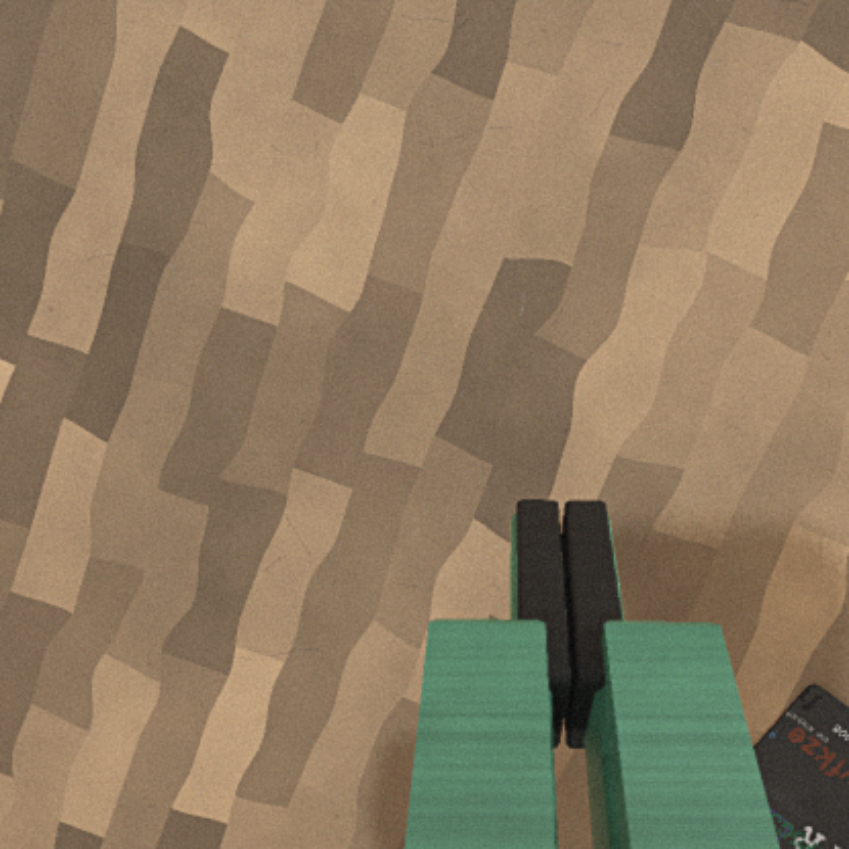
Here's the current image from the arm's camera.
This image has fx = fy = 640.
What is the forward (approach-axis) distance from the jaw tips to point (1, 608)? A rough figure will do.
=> Point (1, 608): 0.04 metres.
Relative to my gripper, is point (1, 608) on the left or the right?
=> Left, judging by the image.
